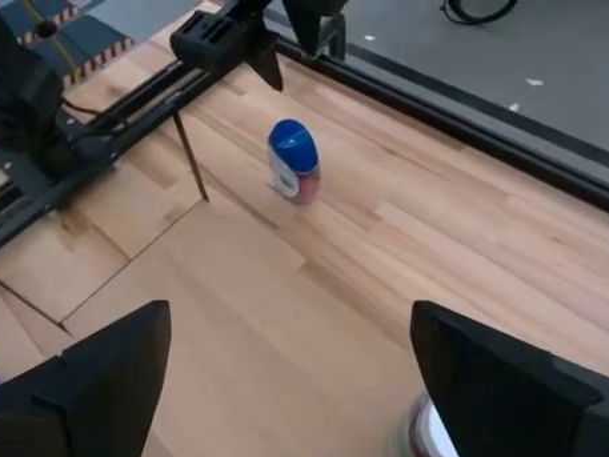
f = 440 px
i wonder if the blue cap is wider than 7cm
no
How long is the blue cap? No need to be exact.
approx. 6cm
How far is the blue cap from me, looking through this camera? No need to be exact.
approx. 46cm
